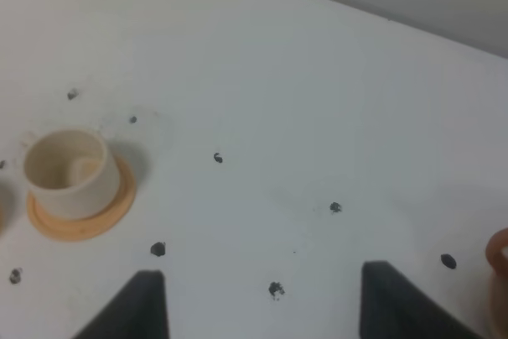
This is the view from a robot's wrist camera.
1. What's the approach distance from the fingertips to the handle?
approx. 0.148 m
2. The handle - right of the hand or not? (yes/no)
yes
